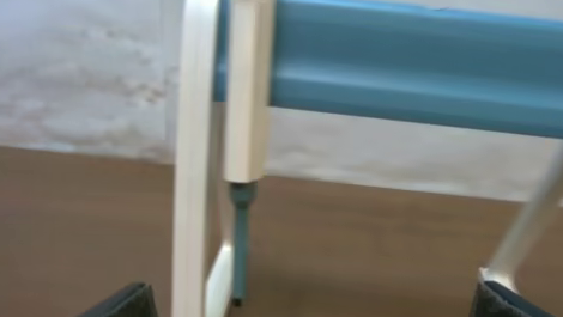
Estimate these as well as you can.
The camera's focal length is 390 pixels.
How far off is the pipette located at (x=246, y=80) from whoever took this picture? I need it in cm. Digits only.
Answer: 23.5
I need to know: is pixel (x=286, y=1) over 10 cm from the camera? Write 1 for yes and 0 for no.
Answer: 1
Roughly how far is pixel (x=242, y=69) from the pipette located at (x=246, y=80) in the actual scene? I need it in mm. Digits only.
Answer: 7
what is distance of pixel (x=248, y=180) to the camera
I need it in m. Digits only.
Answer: 0.230
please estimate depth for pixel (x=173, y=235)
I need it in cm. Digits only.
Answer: 46.1
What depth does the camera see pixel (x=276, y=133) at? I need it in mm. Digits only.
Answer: 582
